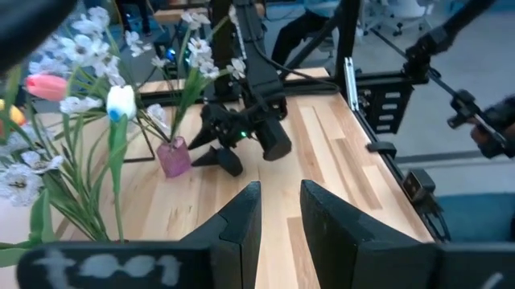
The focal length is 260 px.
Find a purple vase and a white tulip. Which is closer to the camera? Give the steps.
Purple vase: pixel (172, 152), depth ≈ 54.9 cm
White tulip: pixel (121, 105), depth ≈ 32.5 cm
Compare the depths: 32.5 < 54.9
Closer to the camera: white tulip
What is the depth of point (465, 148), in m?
1.875
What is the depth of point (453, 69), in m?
2.772
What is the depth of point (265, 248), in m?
0.434
